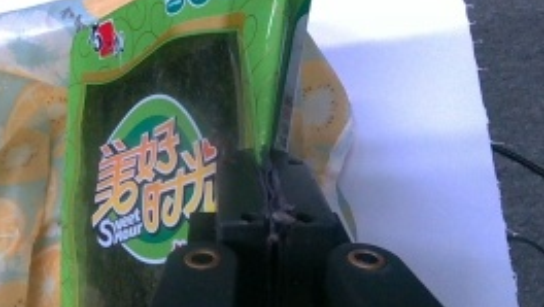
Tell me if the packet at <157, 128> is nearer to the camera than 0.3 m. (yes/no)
Yes
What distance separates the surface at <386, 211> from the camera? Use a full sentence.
The surface at <386, 211> is at a depth of 223 mm.
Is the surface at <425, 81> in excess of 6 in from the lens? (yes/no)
Yes
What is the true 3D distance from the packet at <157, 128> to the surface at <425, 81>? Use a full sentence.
In the real scene, the packet at <157, 128> and the surface at <425, 81> are separated by 158 mm, point to point.
